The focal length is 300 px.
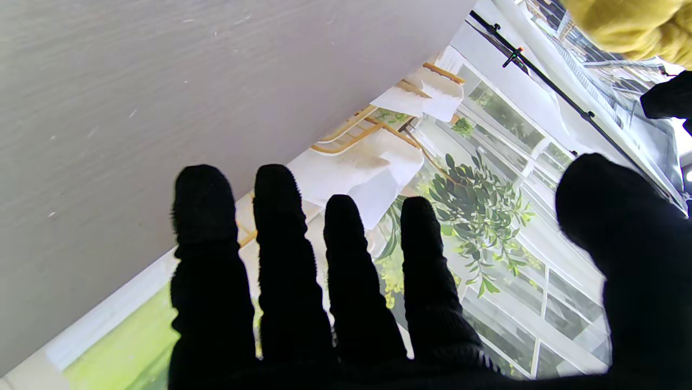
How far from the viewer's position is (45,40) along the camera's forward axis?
0.483 ft

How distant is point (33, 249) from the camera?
0.238 meters

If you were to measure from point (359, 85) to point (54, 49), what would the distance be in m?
0.501

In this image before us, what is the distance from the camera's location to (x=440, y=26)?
0.794 metres

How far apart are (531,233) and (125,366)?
31.82 inches

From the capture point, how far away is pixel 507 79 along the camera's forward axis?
1.131 m

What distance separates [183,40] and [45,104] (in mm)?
91

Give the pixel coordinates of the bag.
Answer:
(622, 21)

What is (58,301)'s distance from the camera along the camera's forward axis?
31.5cm

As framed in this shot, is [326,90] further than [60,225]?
Yes

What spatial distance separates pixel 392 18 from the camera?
48.5 centimetres

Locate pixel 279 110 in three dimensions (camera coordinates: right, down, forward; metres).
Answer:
(-0.100, -0.112, 0.403)

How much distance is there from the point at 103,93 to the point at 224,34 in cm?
9.6

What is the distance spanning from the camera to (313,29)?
329 millimetres

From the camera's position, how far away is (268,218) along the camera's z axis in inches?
3.90

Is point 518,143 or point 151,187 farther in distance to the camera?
point 518,143

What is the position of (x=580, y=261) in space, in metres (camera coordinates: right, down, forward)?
(0.561, 0.172, 0.724)

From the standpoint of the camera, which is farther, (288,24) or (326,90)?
(326,90)
